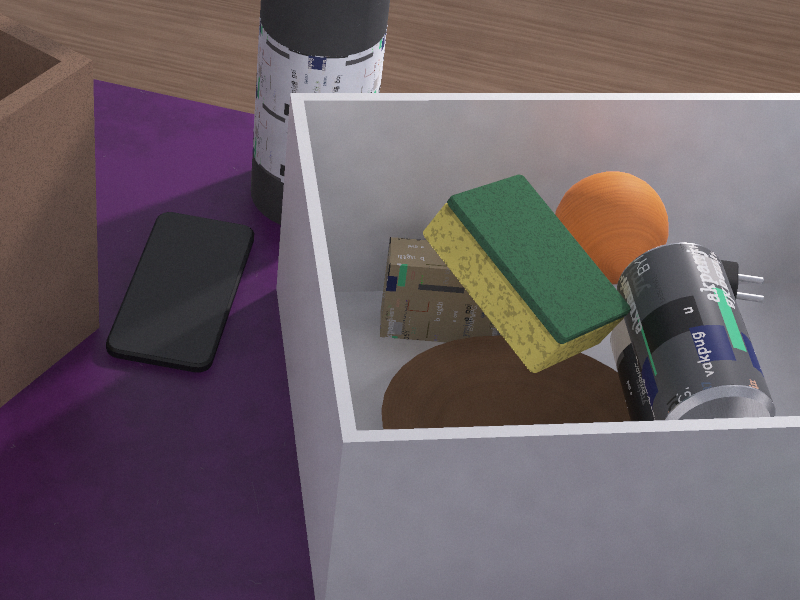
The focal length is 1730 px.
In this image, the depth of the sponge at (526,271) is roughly 39.1 in.
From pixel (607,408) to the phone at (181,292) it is 11.9 in.
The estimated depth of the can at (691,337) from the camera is 38.5 in.
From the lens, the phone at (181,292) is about 47.1 in away.
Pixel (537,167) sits 45.9 in from the camera.
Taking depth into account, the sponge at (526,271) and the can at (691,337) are 4.0 in apart.
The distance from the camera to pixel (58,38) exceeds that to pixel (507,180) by 58.9 in.
